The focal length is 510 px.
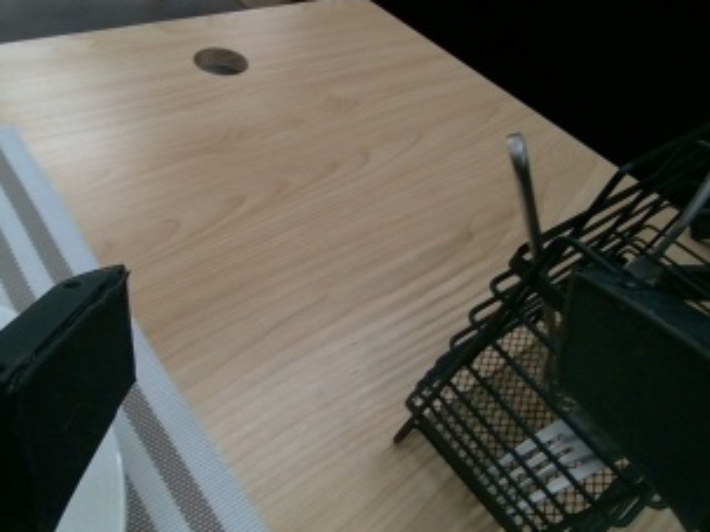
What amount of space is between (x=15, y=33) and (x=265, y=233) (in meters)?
1.822

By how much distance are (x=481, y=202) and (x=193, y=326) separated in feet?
0.787

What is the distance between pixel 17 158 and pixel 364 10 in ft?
1.413

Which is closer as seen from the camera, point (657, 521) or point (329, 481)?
point (329, 481)

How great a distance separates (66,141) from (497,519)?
0.345 m

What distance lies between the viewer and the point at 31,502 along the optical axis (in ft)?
0.197

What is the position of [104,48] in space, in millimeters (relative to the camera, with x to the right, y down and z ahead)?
(-219, -191, 421)

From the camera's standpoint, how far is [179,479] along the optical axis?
0.214 metres

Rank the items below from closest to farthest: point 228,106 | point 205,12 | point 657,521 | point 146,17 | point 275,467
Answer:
1. point 275,467
2. point 657,521
3. point 228,106
4. point 146,17
5. point 205,12

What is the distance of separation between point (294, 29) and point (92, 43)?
202 mm

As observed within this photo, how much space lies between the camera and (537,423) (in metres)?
0.280

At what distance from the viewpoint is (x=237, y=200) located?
1.106 feet

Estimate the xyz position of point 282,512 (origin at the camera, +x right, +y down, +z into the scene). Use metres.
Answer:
(-0.032, 0.107, 0.218)

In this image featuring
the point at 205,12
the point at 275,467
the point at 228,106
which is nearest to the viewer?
the point at 275,467

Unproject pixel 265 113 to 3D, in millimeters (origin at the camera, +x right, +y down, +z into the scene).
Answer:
(-73, -125, 410)

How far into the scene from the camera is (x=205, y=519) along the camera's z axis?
0.206 meters

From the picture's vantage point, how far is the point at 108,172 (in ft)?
1.064

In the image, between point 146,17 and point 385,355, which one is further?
point 146,17

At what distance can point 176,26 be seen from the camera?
0.474m

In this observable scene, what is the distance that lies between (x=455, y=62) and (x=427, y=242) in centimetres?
29.1

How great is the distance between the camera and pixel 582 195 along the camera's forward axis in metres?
0.441

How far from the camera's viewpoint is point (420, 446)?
255mm
